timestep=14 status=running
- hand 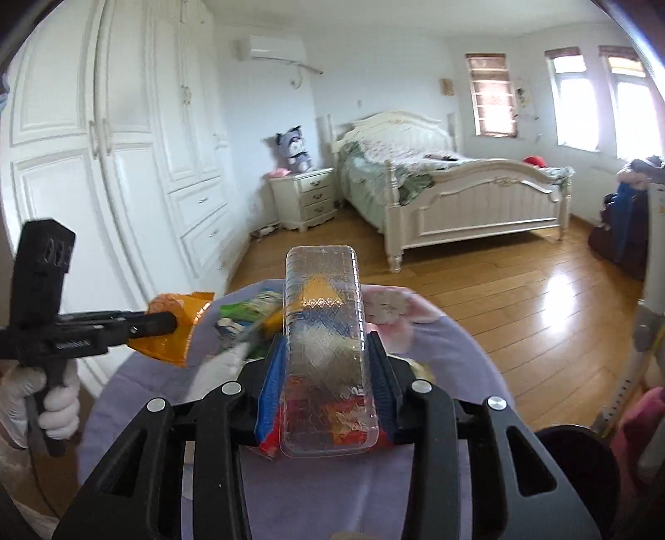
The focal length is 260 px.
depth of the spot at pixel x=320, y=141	3.05 meters
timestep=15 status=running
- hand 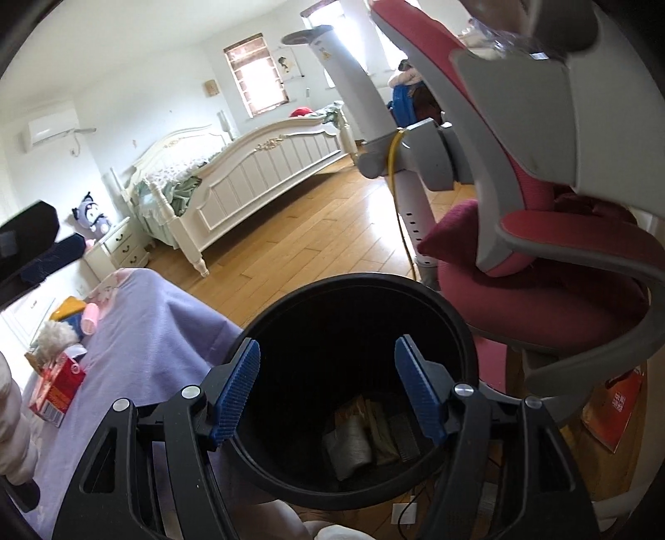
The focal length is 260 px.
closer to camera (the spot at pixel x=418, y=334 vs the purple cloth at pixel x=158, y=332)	the purple cloth at pixel x=158, y=332
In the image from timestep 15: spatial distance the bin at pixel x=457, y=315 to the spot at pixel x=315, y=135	2.20 meters
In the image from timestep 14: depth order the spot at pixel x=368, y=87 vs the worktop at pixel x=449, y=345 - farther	the spot at pixel x=368, y=87
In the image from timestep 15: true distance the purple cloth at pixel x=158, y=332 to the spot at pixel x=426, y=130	0.35 meters
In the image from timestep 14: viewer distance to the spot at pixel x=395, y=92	2.79 meters
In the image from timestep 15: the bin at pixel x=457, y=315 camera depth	0.23 meters
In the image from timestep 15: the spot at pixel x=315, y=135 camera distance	2.00 meters
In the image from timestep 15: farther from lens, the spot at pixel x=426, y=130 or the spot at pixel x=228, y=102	the spot at pixel x=228, y=102
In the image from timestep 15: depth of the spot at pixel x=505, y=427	0.06 meters
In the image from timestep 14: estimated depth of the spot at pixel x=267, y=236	2.75 meters
